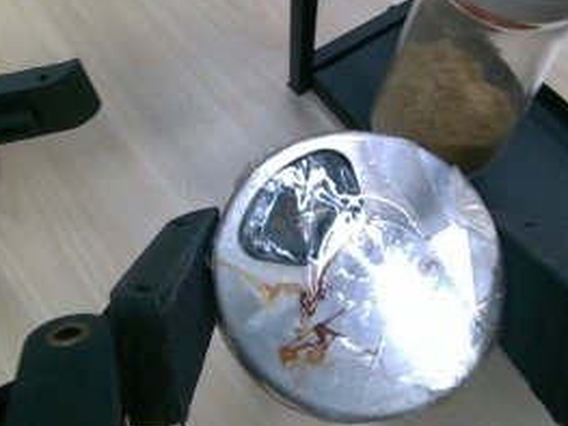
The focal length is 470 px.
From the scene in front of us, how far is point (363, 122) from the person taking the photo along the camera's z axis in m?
0.171

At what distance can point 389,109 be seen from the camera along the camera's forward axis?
147 millimetres

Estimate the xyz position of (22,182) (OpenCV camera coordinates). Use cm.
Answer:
(-8.8, -1.0, 16.3)

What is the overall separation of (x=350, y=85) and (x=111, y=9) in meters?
0.108

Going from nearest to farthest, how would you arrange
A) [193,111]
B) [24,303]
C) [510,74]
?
1. [510,74]
2. [24,303]
3. [193,111]

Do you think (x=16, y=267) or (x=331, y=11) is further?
(x=331, y=11)

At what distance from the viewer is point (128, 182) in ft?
0.539

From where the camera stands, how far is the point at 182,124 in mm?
176

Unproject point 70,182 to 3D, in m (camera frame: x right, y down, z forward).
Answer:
(-0.072, -0.010, 0.163)

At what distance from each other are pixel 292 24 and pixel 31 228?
0.107 m

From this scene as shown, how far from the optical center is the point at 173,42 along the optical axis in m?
0.195

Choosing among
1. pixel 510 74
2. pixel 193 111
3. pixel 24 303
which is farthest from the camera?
pixel 193 111

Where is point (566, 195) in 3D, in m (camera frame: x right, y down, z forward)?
(0.101, -0.006, 0.163)

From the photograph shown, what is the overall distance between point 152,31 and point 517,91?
14.5 centimetres

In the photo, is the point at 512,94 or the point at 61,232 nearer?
the point at 512,94

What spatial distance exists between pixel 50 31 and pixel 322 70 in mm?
113

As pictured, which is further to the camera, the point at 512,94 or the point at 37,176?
the point at 37,176

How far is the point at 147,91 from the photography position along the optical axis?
7.19 inches

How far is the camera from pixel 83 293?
0.481 feet

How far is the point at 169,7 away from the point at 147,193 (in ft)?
0.300

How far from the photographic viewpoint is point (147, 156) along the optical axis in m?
0.169

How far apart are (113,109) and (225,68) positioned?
4.6 cm

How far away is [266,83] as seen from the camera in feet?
0.611
